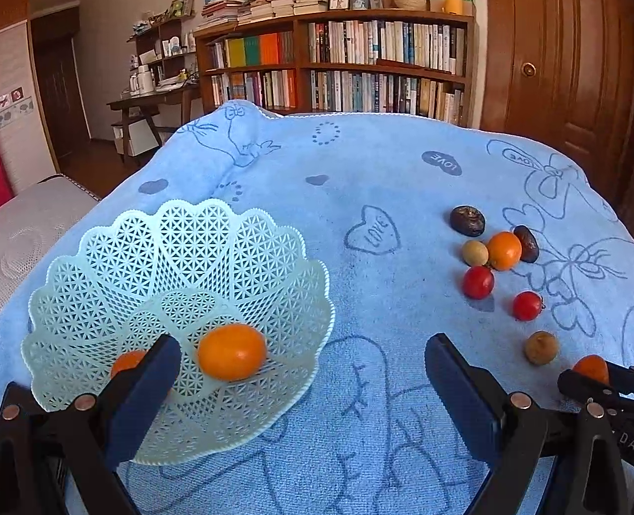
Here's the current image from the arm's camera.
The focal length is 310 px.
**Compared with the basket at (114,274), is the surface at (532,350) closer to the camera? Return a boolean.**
true

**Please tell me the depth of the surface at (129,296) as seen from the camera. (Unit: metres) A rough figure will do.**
0.23 metres

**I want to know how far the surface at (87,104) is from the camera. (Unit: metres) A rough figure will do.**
3.52 metres

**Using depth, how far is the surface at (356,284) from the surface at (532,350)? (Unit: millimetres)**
161 millimetres

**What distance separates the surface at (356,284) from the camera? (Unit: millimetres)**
260 millimetres

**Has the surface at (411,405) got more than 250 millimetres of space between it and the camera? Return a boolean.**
false

